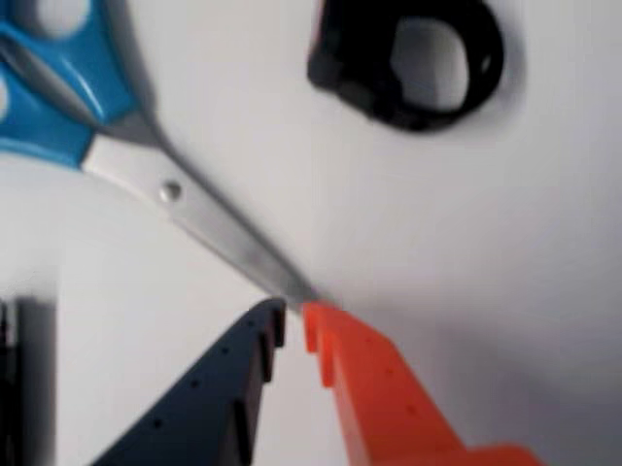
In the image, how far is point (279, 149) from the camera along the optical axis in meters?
0.219

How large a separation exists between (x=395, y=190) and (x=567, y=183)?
0.047 meters

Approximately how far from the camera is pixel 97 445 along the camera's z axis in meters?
0.209

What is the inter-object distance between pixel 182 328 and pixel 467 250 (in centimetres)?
7.7

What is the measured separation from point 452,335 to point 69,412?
0.325 ft

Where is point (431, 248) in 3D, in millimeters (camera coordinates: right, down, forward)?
(31, 7, 222)

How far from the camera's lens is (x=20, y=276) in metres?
0.210

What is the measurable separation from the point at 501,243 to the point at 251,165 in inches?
2.73

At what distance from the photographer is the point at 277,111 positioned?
8.67 inches

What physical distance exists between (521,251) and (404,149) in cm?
4.1

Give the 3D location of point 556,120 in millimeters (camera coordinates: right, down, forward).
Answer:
(65, -27, 228)

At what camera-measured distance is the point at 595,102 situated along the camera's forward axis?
0.229 meters

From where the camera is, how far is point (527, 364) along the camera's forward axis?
0.731ft

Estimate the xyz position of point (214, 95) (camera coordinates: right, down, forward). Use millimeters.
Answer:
(-26, -33, 219)

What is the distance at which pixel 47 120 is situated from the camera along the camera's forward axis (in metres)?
0.206

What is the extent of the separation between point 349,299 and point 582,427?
0.071m

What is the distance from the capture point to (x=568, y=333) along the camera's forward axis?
0.735 feet

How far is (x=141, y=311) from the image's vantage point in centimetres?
21.2
